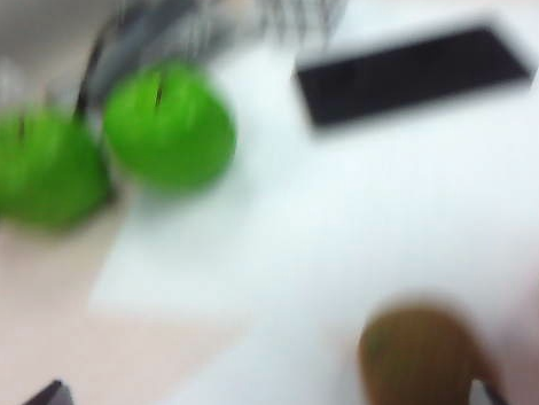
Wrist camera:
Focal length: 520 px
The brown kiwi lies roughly 13.1 cm from the fingertips.
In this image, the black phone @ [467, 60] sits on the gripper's right.
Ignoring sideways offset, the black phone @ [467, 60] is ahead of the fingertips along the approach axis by 31.9 cm.
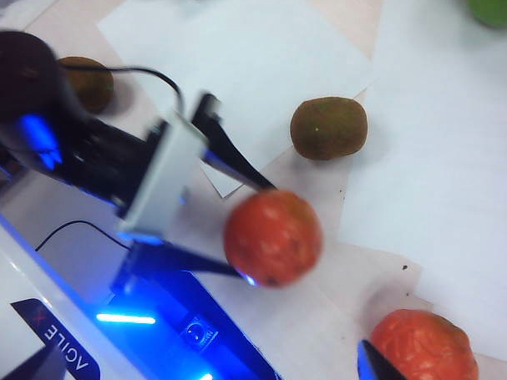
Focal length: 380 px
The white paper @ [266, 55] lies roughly 39.0 cm from the fingertips.
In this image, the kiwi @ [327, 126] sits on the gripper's right.
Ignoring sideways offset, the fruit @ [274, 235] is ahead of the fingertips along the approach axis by 15.1 cm.
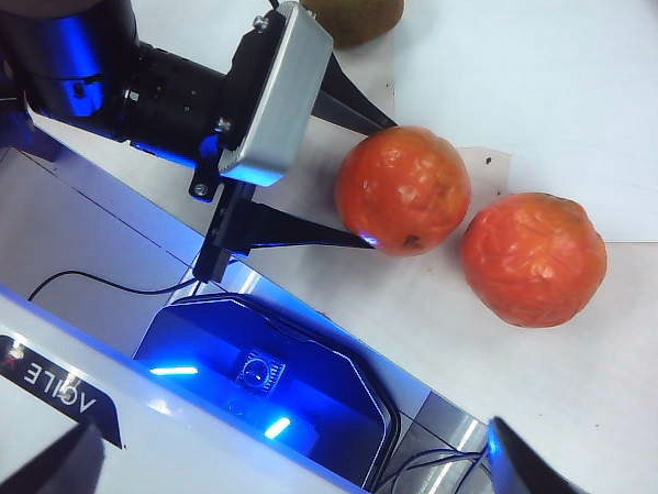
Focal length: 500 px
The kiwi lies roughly 30.1 cm from the fingertips.
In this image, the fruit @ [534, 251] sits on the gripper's right.
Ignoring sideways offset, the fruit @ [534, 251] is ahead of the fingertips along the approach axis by 15.4 cm.
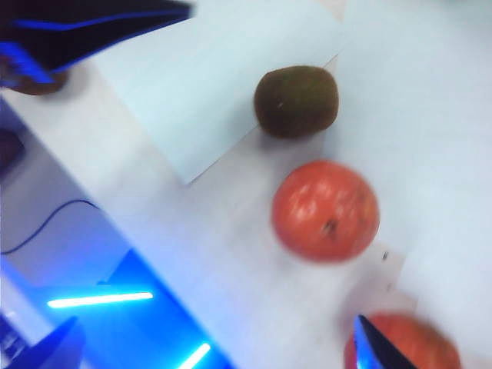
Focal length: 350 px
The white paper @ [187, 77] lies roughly 30.8 cm from the fingertips.
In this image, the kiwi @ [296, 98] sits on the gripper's right.
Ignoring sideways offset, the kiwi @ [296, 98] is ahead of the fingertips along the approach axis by 21.3 cm.
